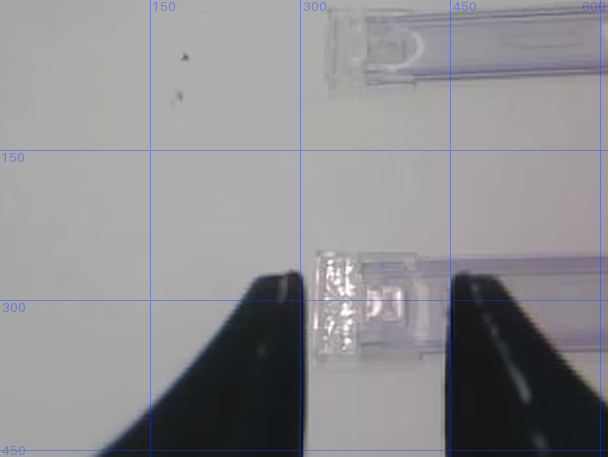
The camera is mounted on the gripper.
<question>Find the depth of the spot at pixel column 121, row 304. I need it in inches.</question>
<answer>12.8 inches</answer>
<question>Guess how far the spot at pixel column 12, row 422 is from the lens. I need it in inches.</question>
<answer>12.4 inches</answer>
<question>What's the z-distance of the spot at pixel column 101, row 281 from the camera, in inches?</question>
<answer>12.9 inches</answer>
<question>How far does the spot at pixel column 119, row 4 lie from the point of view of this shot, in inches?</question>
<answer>14.9 inches</answer>
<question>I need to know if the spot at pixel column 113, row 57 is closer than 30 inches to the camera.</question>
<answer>yes</answer>
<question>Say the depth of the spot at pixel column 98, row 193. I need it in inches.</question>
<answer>13.5 inches</answer>
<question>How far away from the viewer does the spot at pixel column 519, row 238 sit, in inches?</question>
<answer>12.0 inches</answer>
